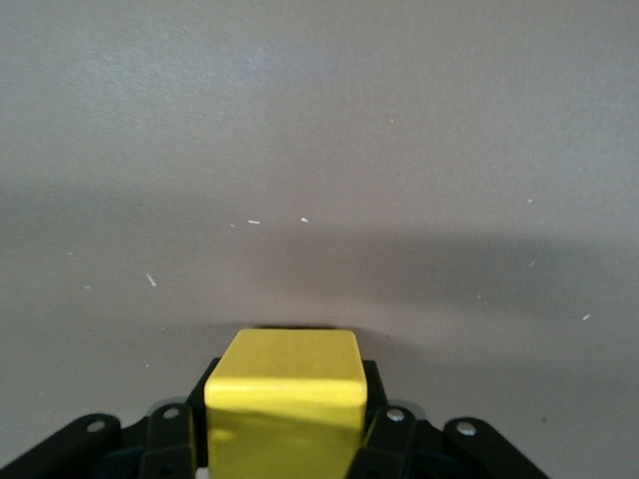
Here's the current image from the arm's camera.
More than 2.1 in between the camera and the yellow block at pixel (286,393)?
[1] Yes
[2] No
1

Is it point (411,16) or point (336,315) that's closer to the camera?
[1] point (336,315)
[2] point (411,16)
2

Does point (377,257) fall at a range of less than 4 in from the camera?
[1] No
[2] Yes
1

